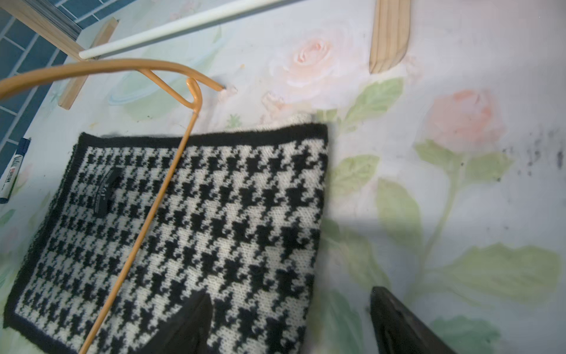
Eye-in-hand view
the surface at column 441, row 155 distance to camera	14.1 centimetres
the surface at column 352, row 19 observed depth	21.5 centimetres
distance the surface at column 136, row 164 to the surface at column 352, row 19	28.6 centimetres
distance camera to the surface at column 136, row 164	23.0 centimetres
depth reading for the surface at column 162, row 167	21.2 centimetres
